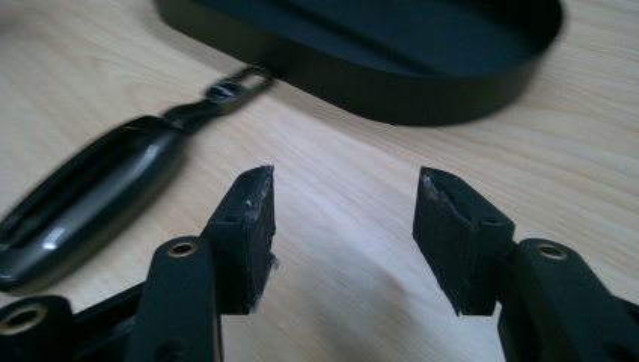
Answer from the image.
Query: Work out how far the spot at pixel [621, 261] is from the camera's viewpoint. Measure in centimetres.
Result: 12.1 cm
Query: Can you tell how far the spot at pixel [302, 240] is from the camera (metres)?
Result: 0.129 m
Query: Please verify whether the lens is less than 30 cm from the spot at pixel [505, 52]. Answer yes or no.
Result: yes
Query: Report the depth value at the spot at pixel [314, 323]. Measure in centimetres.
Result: 11.1 cm
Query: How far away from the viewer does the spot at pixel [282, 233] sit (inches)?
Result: 5.2 in
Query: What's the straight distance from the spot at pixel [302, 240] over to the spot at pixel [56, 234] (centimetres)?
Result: 8.8 cm
